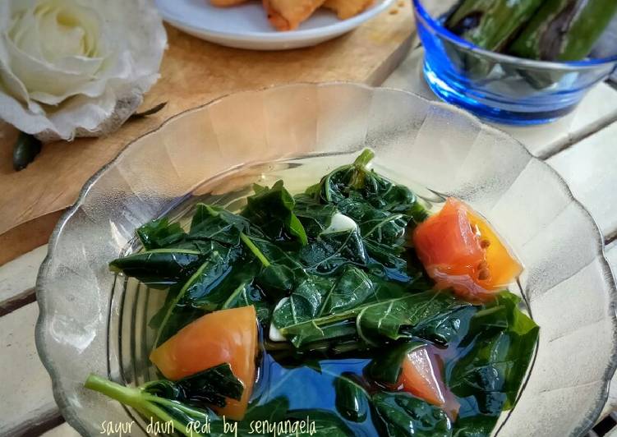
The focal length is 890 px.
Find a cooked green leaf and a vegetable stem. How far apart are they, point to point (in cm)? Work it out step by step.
Cooked green leaf: at (494, 356), depth ≈ 31.9 cm
Vegetable stem: at (114, 390), depth ≈ 29.6 cm
Gap across the image ≈ 13.1 cm
Depth gap = 31.9 - 29.6 = 2.3 cm
Straight-line distance = √(gap across the image² + depth gap²) = √(13.1² + 2.3²) = 13.3 cm
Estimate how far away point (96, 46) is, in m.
0.407
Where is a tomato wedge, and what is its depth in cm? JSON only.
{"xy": [214, 351], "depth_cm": 30.5}
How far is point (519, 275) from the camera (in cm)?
34.9
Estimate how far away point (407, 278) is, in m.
0.349
